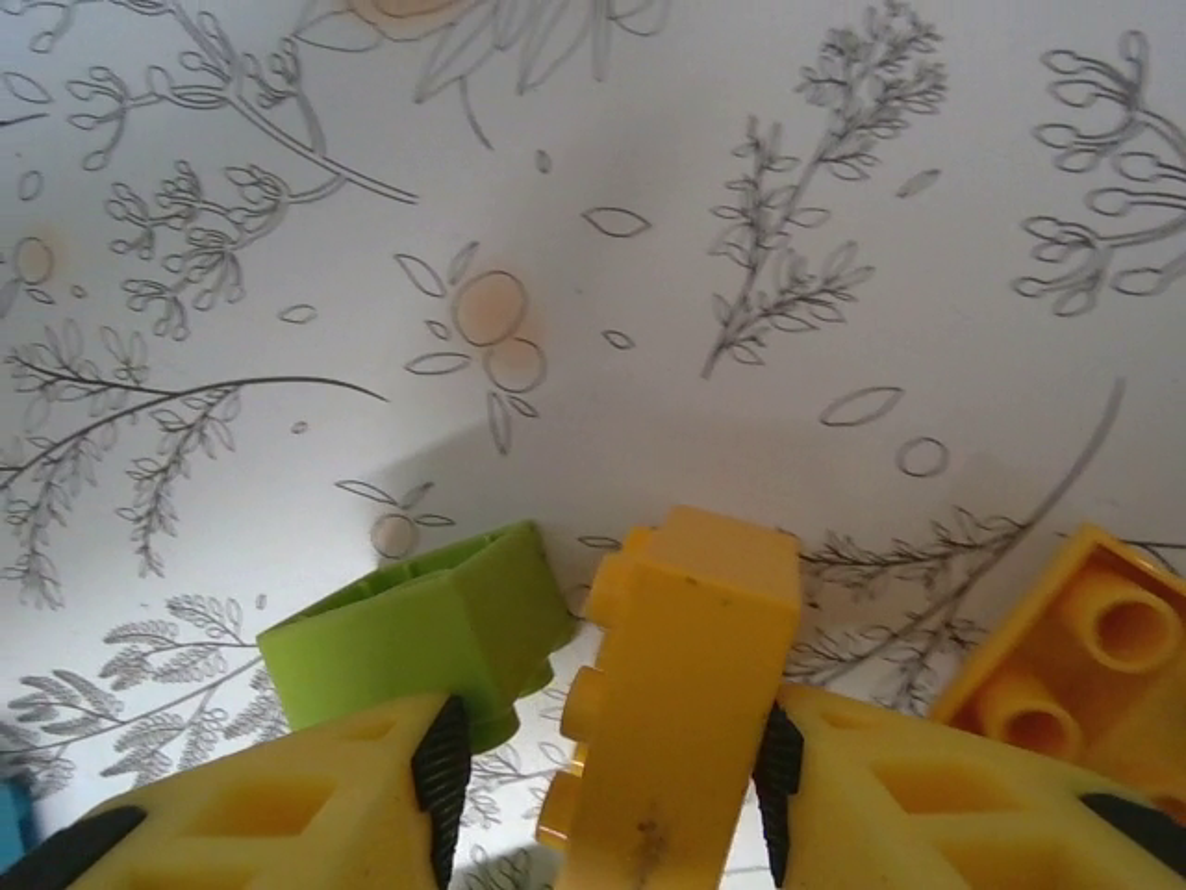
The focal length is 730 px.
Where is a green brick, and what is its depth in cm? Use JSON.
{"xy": [417, 640], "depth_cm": 9.2}
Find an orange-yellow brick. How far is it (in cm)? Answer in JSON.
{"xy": [686, 633], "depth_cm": 8.1}
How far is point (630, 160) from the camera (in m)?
0.11
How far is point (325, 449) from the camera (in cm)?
12.6
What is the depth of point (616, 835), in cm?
8.6
